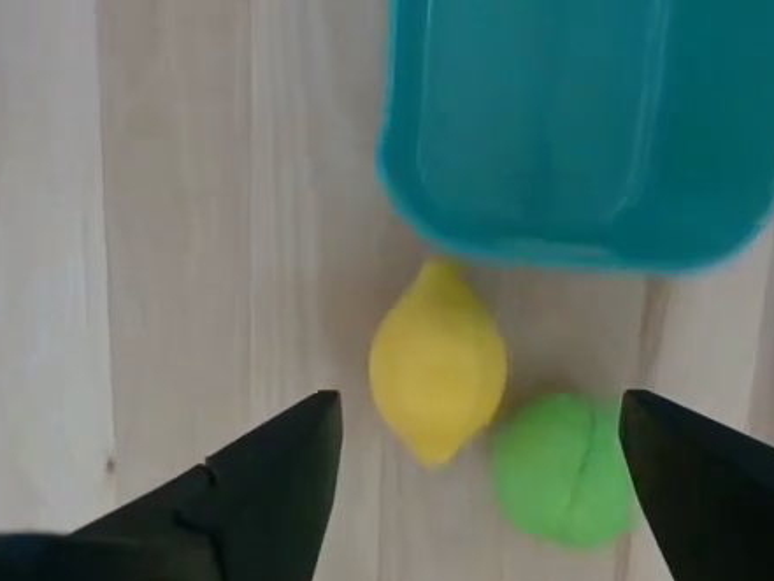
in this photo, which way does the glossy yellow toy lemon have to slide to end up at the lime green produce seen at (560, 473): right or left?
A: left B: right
B

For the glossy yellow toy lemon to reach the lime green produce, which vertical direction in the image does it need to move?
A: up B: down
B

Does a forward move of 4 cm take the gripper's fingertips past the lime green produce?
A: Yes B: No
B

